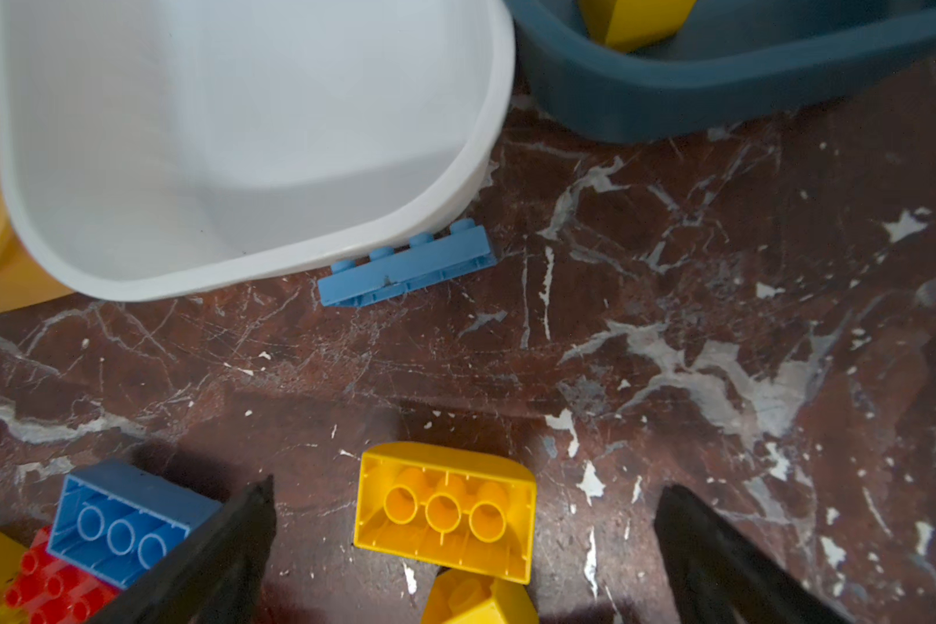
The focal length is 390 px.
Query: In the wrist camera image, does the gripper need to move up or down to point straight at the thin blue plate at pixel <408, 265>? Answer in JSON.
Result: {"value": "up"}
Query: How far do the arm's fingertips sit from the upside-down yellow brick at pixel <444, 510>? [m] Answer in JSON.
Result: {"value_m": 0.058}
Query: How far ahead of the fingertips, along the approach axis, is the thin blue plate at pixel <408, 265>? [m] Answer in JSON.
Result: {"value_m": 0.064}
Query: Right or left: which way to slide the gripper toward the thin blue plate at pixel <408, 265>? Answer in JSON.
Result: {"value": "left"}
